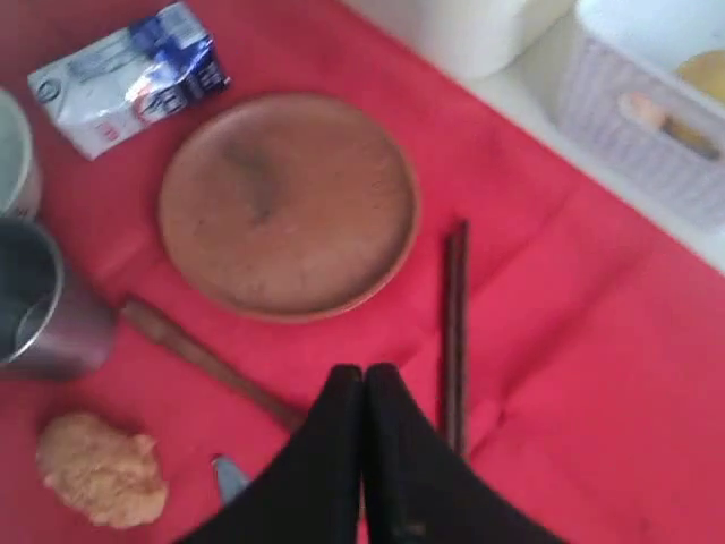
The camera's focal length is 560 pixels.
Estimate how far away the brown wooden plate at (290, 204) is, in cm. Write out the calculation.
True size ~ 14.4 cm
Edges: (177, 266), (402, 153)
Size in the image = sqrt((402 - 177)**2 + (266 - 153)**2) = 252 px
Depth = focal length * true size / size in the image = 560 * 14.4 / 252 = 32.0 cm
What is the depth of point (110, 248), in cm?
32.5
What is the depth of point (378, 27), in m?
0.373
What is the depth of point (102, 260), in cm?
32.2
